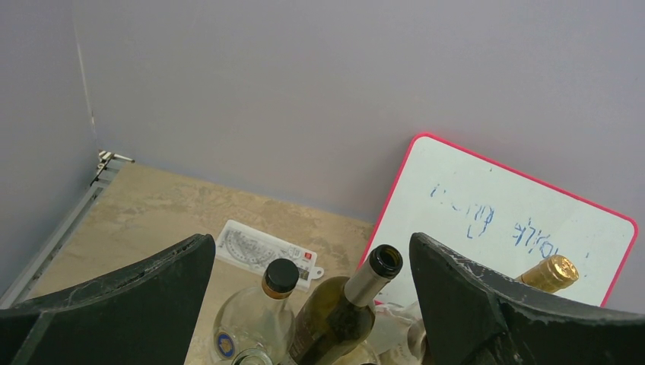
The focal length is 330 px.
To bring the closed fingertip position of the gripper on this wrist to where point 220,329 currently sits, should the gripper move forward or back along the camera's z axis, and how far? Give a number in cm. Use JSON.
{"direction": "forward", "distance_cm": 18.7}

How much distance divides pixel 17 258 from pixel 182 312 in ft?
1.66

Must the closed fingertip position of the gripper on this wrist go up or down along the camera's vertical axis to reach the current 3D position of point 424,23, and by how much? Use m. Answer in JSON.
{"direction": "up", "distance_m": 0.241}

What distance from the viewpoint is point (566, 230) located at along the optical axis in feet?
1.80

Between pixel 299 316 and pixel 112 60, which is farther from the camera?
pixel 112 60

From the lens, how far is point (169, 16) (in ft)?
1.44

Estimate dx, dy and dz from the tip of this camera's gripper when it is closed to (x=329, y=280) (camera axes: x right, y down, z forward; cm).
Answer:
(1.0, 7.6, 20.2)

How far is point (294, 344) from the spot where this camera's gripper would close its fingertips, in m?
0.28

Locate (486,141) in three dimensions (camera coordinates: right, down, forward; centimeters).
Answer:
(26.8, -7.5, 54.9)

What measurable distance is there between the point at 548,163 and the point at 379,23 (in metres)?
0.39

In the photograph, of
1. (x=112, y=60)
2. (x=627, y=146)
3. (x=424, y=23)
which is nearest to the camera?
(x=424, y=23)

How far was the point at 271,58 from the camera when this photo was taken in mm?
474

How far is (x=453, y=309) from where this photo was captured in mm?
97

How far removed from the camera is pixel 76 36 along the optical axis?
0.46 meters

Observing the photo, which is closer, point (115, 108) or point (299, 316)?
point (299, 316)

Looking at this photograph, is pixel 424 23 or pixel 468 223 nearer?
pixel 424 23

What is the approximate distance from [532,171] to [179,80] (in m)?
0.62

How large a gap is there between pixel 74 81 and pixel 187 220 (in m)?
0.27

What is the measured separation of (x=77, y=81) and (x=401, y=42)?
0.49m

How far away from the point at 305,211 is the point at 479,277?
585 millimetres

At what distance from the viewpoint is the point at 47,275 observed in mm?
437

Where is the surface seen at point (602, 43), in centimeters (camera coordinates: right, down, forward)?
(37.3, -19.2, 43.8)

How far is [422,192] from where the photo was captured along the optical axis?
54.3 cm

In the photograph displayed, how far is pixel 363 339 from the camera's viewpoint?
33.6 cm

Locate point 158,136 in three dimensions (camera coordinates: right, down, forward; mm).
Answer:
(-302, -88, 580)

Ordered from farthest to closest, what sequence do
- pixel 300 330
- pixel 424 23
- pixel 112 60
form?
1. pixel 112 60
2. pixel 424 23
3. pixel 300 330

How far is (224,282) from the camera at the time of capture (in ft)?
1.68
